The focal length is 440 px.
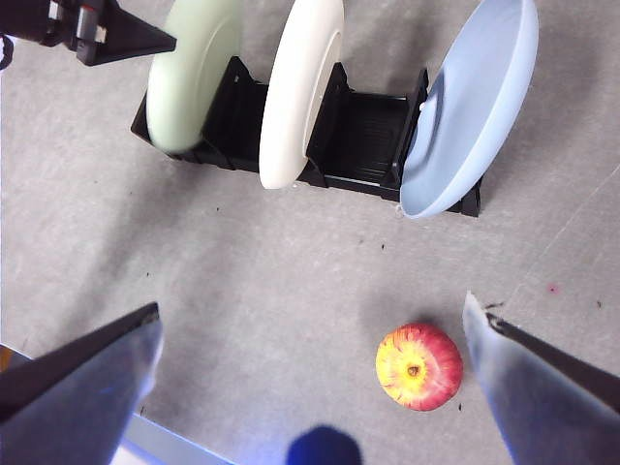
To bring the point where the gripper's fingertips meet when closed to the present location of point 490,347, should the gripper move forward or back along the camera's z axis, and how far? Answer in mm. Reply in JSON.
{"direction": "back", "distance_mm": 36}

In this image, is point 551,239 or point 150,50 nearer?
point 150,50

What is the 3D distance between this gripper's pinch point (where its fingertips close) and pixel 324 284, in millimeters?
336

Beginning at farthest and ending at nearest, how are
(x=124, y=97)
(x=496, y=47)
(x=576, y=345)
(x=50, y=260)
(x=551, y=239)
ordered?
1. (x=124, y=97)
2. (x=50, y=260)
3. (x=551, y=239)
4. (x=576, y=345)
5. (x=496, y=47)

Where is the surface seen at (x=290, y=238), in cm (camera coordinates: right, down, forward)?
(-3.1, 0.9, 49.7)

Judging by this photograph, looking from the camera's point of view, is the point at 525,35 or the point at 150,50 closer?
the point at 525,35

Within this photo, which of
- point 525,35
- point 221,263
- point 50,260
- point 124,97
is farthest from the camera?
point 124,97

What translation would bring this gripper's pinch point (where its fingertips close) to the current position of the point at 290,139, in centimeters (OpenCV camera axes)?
(-2.3, -10.2, 22.8)

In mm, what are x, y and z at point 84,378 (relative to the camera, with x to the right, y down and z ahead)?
(-41, 26, 77)

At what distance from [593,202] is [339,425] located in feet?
1.03

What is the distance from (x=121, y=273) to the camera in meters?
0.57

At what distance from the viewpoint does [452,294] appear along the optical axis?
1.378 feet

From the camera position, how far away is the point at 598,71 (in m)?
0.43

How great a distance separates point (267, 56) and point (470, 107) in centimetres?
30.7

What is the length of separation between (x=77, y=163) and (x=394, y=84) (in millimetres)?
478

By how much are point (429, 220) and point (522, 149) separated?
0.370ft

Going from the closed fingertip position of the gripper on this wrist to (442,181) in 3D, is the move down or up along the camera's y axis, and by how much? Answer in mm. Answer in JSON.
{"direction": "up", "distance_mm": 66}

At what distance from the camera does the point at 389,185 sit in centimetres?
44.9

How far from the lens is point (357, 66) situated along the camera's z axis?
53.2cm

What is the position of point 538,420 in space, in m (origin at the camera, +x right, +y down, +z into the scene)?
(0.028, 0.024, 0.056)

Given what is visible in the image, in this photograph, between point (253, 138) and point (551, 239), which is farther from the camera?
point (253, 138)

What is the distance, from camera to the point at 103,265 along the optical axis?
1.909 feet

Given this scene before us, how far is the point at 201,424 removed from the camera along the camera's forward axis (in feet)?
0.18

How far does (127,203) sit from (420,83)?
413mm

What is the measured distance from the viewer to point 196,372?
19.34 inches

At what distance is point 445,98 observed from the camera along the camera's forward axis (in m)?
0.45

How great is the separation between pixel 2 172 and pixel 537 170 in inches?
30.77
